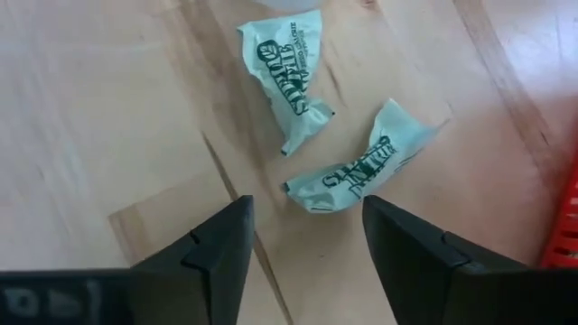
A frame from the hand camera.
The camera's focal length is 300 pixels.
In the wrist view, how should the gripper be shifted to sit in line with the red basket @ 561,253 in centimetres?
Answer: Right by 9.5 cm, down by 1.8 cm
